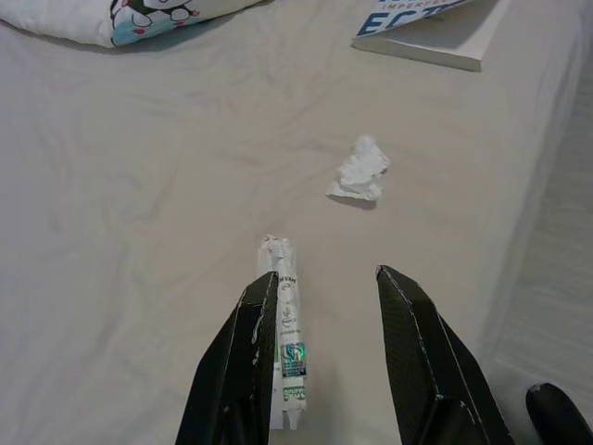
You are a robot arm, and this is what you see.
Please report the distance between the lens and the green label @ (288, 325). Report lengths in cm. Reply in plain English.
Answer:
29.1 cm, roughly.
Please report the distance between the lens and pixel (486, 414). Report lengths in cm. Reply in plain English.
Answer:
6.4 cm, roughly.
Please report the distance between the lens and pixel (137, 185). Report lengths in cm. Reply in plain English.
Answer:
40.5 cm, roughly.
